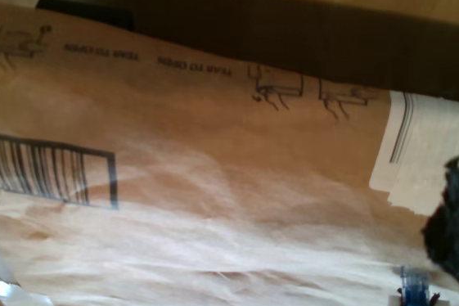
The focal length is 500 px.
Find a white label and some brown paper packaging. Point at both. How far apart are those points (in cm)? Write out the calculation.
White label: at (420, 162), depth: about 17.9 cm
Brown paper packaging: at (188, 204), depth: about 20.4 cm
Difference in the image plane: about 8.6 cm
Depth difference = 20.4 - 17.9 = 2.5 cm
Straight-line distance = sqrt(difference in the image plane^2 + depth difference^2) = sqrt(8.6^2 + 2.5^2) = 9.0 cm
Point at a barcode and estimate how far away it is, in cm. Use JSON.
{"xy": [31, 171], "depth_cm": 20.3}
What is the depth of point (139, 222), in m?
0.223
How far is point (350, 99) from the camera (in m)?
0.174
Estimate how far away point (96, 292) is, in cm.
35.3
